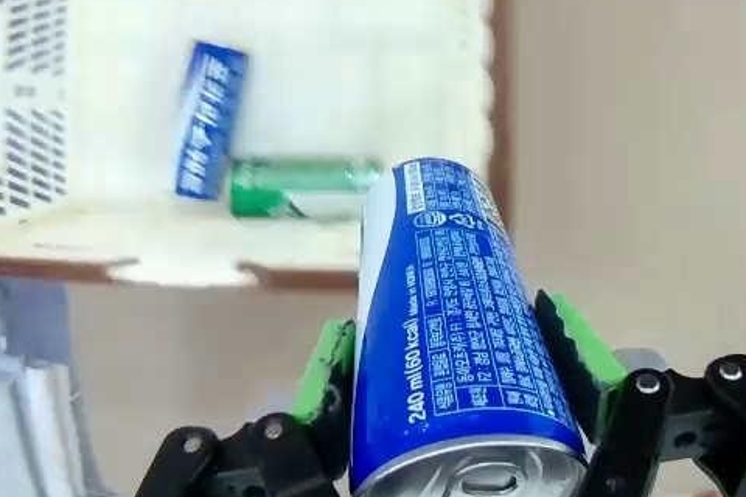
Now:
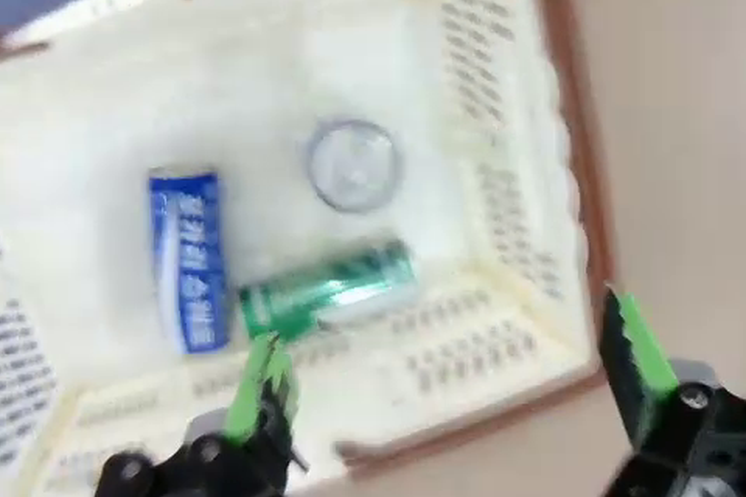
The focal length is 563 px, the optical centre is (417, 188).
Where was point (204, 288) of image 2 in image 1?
[207, 142]
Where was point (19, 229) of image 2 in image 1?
[85, 62]
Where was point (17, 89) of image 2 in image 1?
out of view
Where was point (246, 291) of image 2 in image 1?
[241, 160]
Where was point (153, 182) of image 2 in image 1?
[197, 46]
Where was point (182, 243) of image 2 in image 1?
[201, 97]
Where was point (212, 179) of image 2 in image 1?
[242, 56]
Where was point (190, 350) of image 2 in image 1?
[179, 191]
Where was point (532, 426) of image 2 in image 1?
hidden
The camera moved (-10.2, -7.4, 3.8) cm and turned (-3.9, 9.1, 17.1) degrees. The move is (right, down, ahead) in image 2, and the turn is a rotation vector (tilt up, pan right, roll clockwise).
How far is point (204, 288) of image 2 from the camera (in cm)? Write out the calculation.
In image 1: (207, 142)
Lens distortion: too large to triangulate
Estimated depth: about 37.1 cm
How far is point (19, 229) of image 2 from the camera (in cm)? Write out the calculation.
In image 1: (85, 62)
Lens distortion: too large to triangulate
Estimated depth: about 37.0 cm
